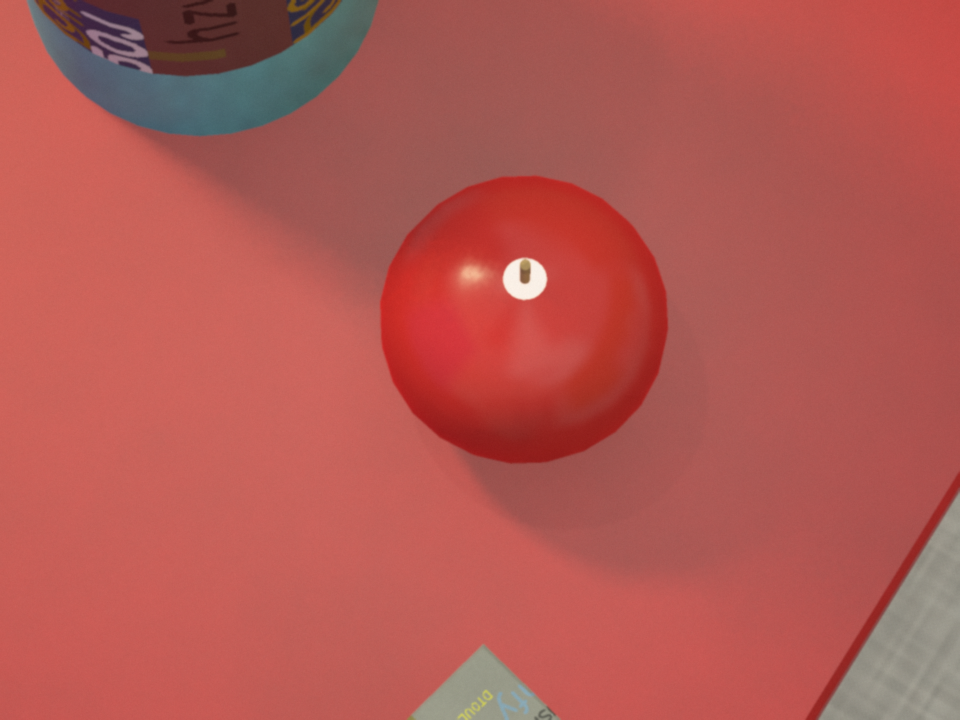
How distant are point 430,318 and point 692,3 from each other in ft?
0.42

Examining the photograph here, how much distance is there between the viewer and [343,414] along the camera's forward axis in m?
0.82

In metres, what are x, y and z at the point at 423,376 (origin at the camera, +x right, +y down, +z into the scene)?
(-0.013, 0.004, 0.777)

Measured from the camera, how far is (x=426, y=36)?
0.85m

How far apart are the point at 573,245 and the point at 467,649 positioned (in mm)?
102

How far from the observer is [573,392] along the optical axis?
771mm

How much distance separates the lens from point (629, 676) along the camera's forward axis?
0.80 metres

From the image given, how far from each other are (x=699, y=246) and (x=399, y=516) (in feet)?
0.32

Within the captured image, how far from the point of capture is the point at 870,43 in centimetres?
84.9

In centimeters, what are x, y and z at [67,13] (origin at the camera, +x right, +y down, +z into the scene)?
(-9.4, -7.9, 79.0)

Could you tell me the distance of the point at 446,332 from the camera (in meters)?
0.77

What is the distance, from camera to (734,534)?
32.03 inches

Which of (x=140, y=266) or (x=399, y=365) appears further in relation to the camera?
(x=140, y=266)

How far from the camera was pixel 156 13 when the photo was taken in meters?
0.77

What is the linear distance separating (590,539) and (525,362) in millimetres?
65

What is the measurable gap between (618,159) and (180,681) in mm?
165

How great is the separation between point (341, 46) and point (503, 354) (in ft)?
0.35

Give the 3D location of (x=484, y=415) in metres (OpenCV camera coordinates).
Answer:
(0.001, 0.012, 0.774)

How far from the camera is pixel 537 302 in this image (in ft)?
2.51

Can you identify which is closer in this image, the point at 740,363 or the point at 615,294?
the point at 615,294
